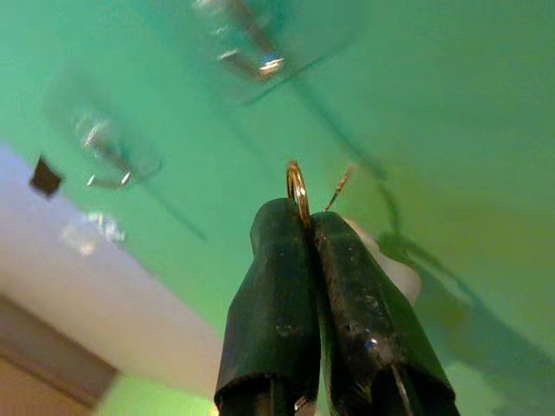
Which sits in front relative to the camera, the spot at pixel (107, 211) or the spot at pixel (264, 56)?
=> the spot at pixel (264, 56)
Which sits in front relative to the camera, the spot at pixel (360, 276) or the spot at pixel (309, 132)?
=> the spot at pixel (360, 276)
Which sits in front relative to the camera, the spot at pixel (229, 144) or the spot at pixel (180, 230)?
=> the spot at pixel (229, 144)
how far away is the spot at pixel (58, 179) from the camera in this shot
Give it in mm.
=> 273 mm
